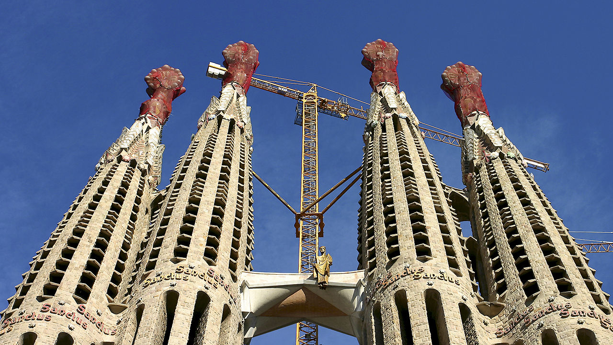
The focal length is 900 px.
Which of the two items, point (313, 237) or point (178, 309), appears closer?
point (178, 309)

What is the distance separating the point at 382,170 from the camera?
146ft

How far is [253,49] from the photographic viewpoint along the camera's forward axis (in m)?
60.2

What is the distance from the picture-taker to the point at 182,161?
4700 centimetres

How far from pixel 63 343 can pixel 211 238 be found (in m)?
8.56

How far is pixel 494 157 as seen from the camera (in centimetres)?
4588

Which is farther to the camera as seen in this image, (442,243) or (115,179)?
(115,179)

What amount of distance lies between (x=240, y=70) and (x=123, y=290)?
2348 cm

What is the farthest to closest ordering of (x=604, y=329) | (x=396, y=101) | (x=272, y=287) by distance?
(x=396, y=101), (x=272, y=287), (x=604, y=329)

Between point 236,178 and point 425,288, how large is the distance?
47.6 ft

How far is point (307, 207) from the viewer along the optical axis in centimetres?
5597

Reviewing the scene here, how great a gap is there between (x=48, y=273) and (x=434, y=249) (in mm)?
15396

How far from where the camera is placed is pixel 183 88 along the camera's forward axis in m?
57.9

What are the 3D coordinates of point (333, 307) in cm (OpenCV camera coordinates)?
(120, 598, 3981)

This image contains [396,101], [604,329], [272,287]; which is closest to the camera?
[604,329]

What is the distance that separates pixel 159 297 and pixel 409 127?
2023cm

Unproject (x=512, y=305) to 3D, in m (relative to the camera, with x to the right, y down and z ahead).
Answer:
(8.02, 5.18, 35.09)

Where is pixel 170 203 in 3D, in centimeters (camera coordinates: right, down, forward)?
(-632, 146, 4194)

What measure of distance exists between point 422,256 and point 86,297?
13.5 m

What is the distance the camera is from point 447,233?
38.7 m

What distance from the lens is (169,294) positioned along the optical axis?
3472 centimetres

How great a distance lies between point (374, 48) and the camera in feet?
193

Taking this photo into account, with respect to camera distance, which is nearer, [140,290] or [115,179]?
[140,290]
